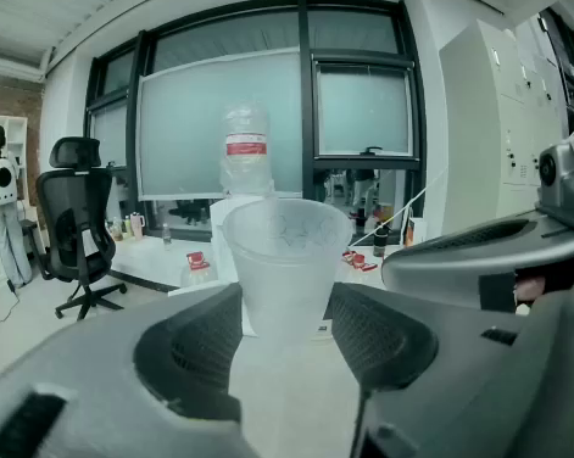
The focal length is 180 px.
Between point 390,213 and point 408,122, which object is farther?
point 390,213

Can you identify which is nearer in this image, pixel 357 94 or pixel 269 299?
pixel 269 299

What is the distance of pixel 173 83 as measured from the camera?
3.873ft

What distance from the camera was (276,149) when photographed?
1307 mm

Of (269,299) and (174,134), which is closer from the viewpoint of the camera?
(269,299)

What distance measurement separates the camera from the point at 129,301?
49.04 inches

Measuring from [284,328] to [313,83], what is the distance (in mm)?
1494

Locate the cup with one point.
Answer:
(288,251)

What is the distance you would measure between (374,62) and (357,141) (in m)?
0.660

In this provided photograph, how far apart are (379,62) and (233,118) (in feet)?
4.059

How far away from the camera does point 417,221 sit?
1128 millimetres

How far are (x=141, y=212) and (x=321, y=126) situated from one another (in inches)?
74.21

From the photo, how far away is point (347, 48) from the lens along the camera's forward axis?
1.010 meters

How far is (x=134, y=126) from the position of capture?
4.230 feet

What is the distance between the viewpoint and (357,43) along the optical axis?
98.5cm

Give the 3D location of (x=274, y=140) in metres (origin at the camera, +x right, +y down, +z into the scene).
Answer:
(-0.094, -0.668, 1.286)

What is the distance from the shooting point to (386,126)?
3.869 ft

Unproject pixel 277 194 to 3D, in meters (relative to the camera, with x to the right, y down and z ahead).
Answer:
(-0.077, -0.272, 1.427)
